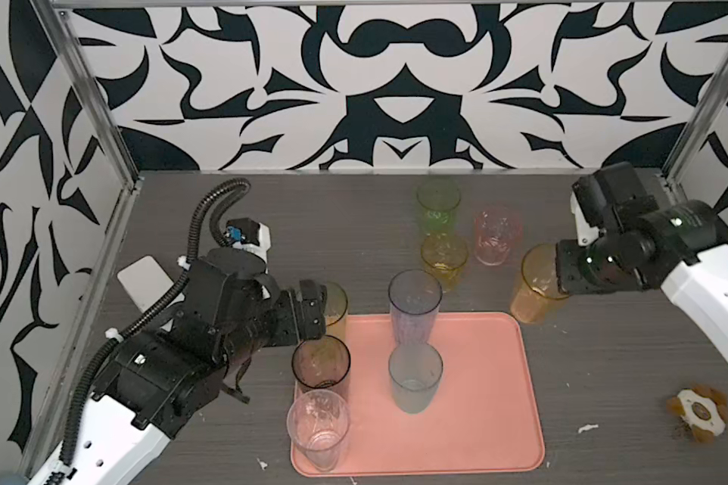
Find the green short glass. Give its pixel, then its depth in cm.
(439, 198), 107.7 cm
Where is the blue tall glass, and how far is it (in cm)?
(415, 303), 86.9 cm
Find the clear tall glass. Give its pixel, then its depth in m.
(318, 419), 0.828 m
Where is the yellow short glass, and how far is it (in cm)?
(435, 255), 102.0 cm
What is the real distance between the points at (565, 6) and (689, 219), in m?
0.61
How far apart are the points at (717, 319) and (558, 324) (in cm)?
51.5
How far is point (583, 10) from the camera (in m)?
1.01
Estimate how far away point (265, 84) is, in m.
1.12
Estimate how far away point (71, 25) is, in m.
1.01
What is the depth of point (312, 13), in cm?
101.4
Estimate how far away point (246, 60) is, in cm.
108.0
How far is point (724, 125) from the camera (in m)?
1.13
